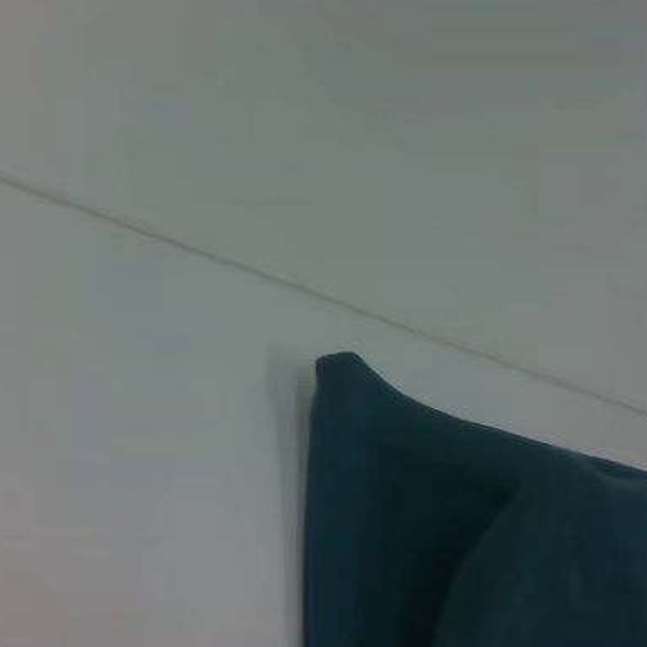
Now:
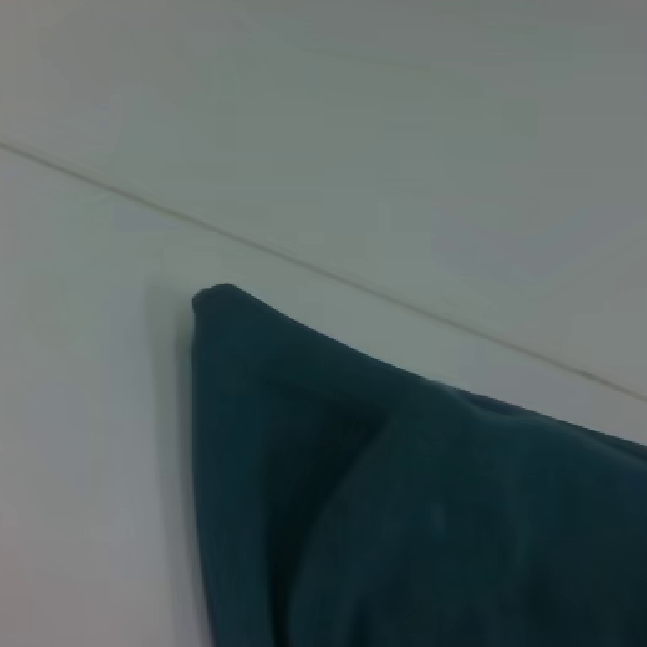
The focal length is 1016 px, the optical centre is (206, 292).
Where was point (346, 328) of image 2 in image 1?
[458, 392]
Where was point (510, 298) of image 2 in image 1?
[615, 356]
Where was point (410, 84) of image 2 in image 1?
[499, 143]
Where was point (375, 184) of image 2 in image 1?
[473, 246]
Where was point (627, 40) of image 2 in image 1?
out of view
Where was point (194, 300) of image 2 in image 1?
[317, 365]
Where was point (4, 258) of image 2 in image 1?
[133, 333]
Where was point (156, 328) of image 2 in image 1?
[277, 397]
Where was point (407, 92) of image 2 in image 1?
[496, 151]
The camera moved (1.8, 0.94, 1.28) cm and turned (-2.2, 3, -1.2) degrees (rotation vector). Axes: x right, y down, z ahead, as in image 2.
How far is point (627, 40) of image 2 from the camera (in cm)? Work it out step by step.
In image 1: out of view, so can't triangulate
Estimated depth: about 57.0 cm
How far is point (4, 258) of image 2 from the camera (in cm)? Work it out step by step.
In image 1: (133, 333)
Lens distortion: small
Without the rotation = (133, 333) rotated by (2.2, -3, 1.2) degrees = (79, 292)
Disparity in x = 79 - 4 = 75 px
Pixels from centre = 79 - 206 = -127 px
Depth = (focal length * move right - pixels from centre * move ahead) / disparity = (1016 * 1.8 - (-127) * 1.28) / 75 = (1828.8 - (-162.56)) / 75 = 1991.36 / 75 = 26.6 cm
